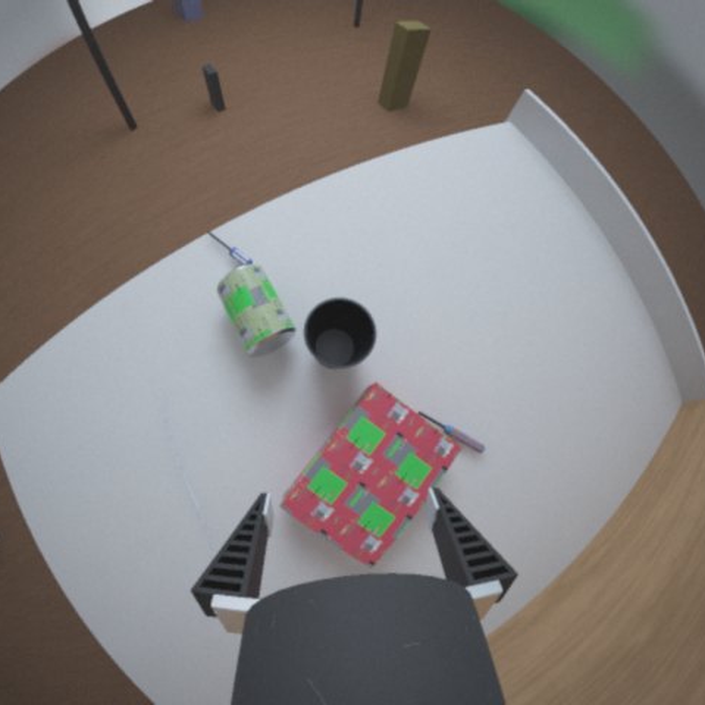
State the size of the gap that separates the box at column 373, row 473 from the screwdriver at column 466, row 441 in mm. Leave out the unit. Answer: 13
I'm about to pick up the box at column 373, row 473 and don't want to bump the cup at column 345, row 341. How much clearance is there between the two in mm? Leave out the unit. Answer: 33
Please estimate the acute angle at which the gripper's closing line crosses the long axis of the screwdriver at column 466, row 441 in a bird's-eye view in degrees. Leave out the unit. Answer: 31
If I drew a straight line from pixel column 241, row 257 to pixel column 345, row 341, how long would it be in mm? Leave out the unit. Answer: 204
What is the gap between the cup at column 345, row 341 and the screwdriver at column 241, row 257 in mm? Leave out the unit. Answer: 147
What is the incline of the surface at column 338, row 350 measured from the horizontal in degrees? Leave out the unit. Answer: 0
